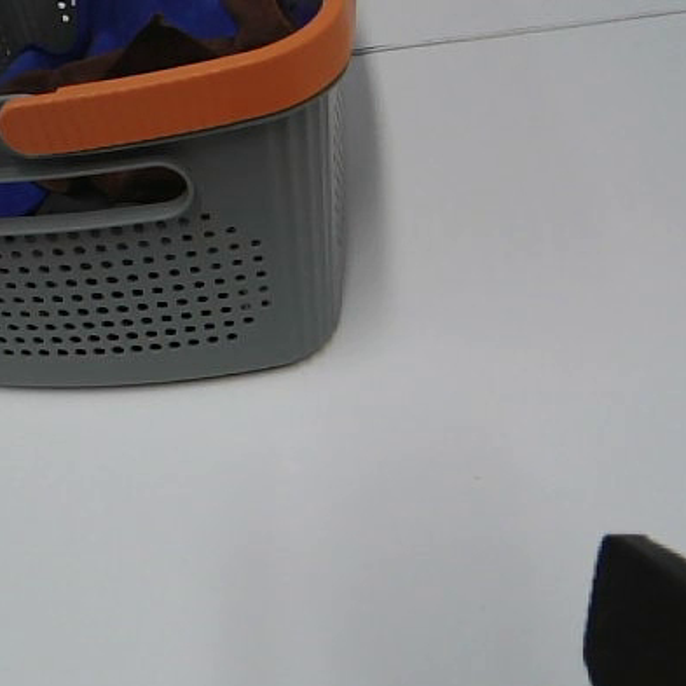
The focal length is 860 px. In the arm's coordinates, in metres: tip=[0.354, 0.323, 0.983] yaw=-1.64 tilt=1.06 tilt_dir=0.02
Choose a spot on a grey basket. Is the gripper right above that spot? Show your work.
Grey basket: pixel (215, 280)
Going straight down, the gripper lands: below the picture
Error right in the picture ≈ -0.039 m
Error up in the picture ≈ 0.254 m
Picture right, in the arm's axes = (cos(yaw), sin(yaw)) = (cos(-1.64), sin(-1.64)) = (-0.069, -0.998)
Picture up, in the arm's axes = (-sin(yaw), cos(yaw)) = (0.998, -0.069)
Move = error right × picture right + error up × picture up = -0.039 × (-0.069, -0.998) + 0.254 × (0.998, -0.069) = (0.256, 0.021) m
Goal = tip + move = (0.354, 0.323) + (0.256, 0.021) = (0.610, 0.344) m
Length of the move = √(0.256² + 0.021²) = 0.257 m
Lined up (within 0.02 m)? 0.257 ≥ 0.02, so no
